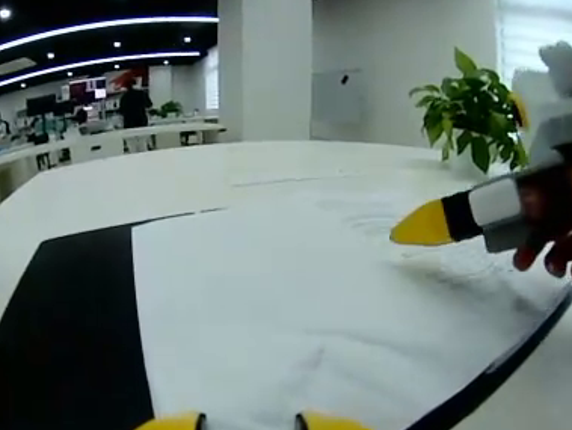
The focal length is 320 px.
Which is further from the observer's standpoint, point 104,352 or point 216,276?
point 216,276

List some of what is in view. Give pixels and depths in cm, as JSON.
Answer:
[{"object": "potted plant", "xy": [474, 119], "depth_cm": 73.5}, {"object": "blank page", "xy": [278, 302], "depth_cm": 18.6}]

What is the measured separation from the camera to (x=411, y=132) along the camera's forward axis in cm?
281.6

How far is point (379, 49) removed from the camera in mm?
2966

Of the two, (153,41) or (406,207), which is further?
(153,41)

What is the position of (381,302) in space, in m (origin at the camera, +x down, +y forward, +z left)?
(0.052, 0.186, -0.060)

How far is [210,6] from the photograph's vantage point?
4.30 meters

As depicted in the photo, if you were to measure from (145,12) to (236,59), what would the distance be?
8.906 ft

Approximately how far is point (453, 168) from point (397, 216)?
0.71 m

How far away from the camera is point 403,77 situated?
2.78 m

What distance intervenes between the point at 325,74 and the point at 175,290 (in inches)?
146.90

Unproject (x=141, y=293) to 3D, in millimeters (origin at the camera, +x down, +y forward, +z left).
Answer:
(51, 192, 97)

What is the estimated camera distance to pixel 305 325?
166 mm

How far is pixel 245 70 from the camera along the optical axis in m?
2.61

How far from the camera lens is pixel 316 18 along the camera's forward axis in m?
3.74

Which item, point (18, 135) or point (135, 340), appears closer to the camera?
point (135, 340)

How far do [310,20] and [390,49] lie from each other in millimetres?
839

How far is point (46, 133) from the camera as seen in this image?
4132mm
